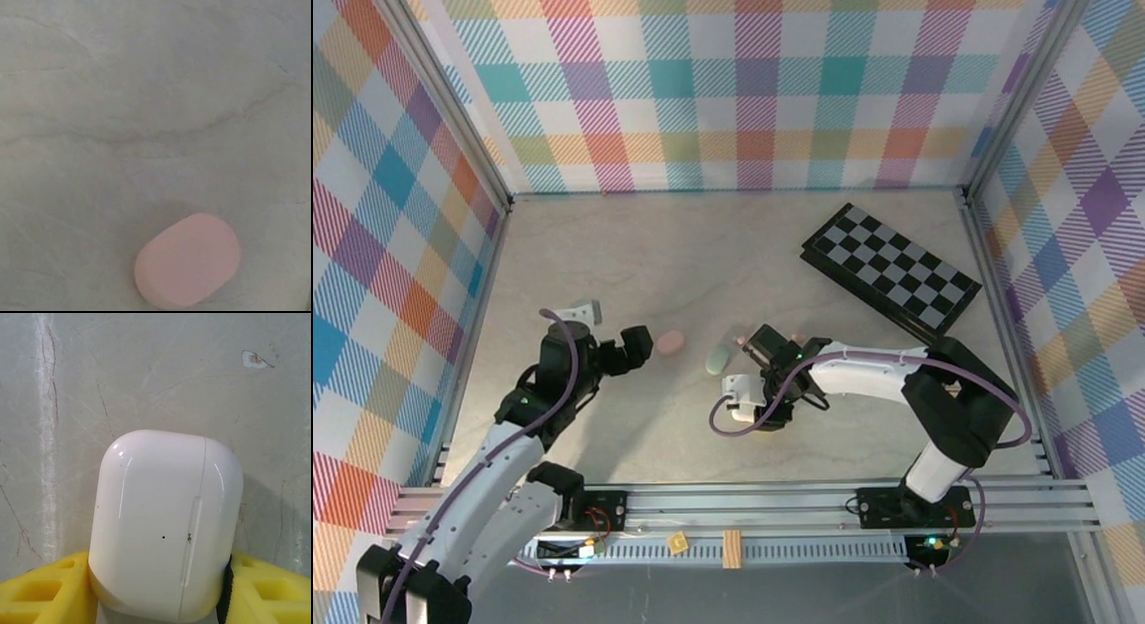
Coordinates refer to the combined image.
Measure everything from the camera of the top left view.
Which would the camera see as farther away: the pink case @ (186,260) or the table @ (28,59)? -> The table.
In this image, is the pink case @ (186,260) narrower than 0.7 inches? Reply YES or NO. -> NO.
